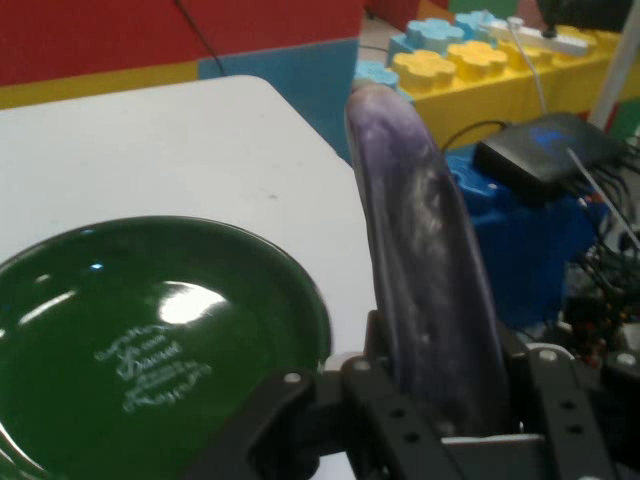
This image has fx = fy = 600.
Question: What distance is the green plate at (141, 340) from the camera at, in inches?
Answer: The camera is 15.0 in from the green plate at (141, 340).

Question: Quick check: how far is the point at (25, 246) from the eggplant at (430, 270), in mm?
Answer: Straight line: 372 mm.

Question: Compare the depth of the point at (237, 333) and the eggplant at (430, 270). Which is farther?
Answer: The point at (237, 333) sits farther back.

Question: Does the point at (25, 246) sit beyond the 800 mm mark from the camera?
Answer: No.

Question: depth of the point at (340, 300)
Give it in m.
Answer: It's about 0.429 m away.

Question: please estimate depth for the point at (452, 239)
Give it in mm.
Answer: Maybe 164 mm.

